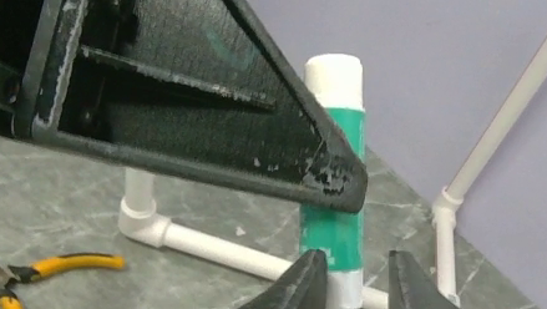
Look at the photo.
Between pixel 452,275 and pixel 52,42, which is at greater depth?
pixel 452,275

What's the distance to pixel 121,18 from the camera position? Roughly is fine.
roughly 154 mm

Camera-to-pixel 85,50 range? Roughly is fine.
roughly 144 mm

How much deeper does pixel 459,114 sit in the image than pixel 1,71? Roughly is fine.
roughly 564 mm

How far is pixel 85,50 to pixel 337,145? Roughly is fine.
roughly 67 mm

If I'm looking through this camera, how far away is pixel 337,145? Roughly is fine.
roughly 151 mm

